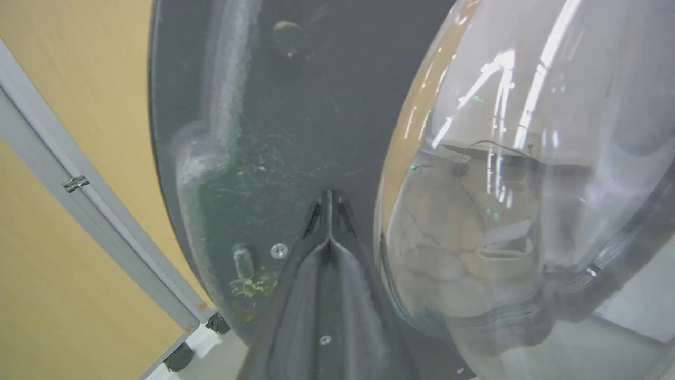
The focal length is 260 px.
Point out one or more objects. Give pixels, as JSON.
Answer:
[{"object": "wooden panel", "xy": [52, 211]}]

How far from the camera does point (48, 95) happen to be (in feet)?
1.404

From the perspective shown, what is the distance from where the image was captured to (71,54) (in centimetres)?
40.7

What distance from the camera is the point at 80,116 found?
44.8 centimetres

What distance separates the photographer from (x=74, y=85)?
42.7cm

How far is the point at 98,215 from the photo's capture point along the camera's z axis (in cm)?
51.0
